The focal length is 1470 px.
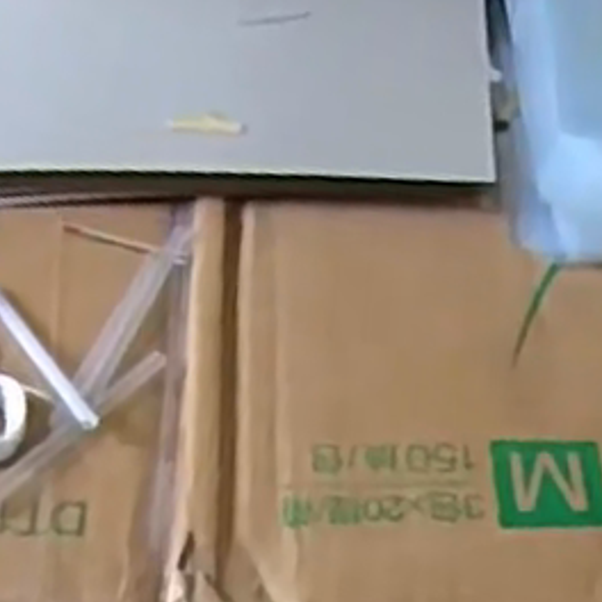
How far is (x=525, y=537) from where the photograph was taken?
0.431 meters

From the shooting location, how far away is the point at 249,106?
565mm

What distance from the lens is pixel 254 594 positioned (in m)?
0.418

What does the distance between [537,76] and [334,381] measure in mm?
158

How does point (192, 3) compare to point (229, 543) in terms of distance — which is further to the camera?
point (192, 3)

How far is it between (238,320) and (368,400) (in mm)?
57

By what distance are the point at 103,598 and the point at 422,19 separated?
0.932 ft

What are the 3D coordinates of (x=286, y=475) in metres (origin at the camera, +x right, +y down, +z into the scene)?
(-0.005, 0.053, 0.448)

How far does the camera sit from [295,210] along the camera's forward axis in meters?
0.532

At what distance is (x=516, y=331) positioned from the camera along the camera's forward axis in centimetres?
48.9

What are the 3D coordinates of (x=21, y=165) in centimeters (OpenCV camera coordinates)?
(-10.3, -5.0, 54.4)

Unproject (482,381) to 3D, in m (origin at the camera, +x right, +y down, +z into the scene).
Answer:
(0.058, 0.026, 0.473)

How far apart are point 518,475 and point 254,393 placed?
0.088 meters

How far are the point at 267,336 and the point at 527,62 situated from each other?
158 millimetres

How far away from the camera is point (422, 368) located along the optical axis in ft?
1.567

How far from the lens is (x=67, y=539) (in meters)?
0.434

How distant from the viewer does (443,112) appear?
21.72 inches

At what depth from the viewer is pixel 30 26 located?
59.1cm
